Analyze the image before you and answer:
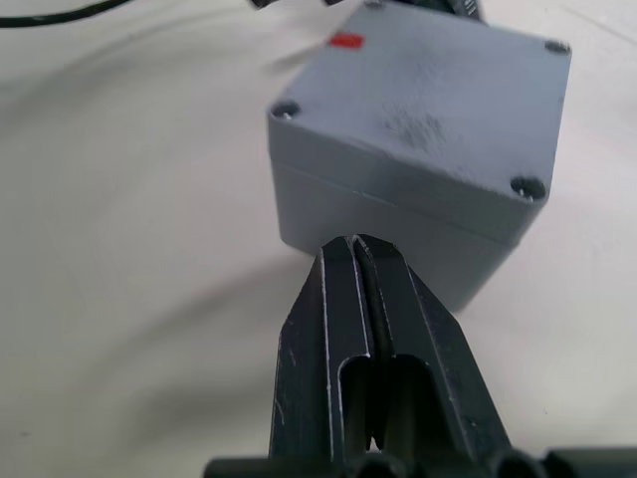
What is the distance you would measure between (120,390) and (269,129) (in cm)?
8.5

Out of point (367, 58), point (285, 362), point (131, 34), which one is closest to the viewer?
point (285, 362)

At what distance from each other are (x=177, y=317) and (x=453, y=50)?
0.118 meters

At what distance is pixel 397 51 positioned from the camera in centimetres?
11.4

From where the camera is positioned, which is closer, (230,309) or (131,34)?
(230,309)

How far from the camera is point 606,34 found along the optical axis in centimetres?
24.8

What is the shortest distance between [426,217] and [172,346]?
0.084 metres

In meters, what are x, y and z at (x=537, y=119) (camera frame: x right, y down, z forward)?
(0.056, -0.030, 0.099)

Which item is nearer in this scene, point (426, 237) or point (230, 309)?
point (426, 237)

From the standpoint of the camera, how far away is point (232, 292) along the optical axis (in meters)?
0.128

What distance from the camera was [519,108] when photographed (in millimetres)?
102

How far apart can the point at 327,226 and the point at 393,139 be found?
32 millimetres

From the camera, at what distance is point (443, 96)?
102 millimetres

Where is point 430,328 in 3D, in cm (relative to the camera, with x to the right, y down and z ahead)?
(1.9, 1.5, 6.6)

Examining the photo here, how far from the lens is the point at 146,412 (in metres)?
0.108

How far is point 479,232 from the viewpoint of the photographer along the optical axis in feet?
0.291

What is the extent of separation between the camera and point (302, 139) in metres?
0.093

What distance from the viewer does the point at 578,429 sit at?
108 mm

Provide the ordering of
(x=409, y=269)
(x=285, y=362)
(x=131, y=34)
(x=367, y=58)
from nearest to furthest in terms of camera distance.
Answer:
(x=285, y=362), (x=409, y=269), (x=367, y=58), (x=131, y=34)

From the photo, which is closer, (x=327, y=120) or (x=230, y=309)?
(x=327, y=120)

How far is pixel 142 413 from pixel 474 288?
97mm

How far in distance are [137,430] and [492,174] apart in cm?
11.1

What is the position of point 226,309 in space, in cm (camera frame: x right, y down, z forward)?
(-3.0, 2.3, 12.5)
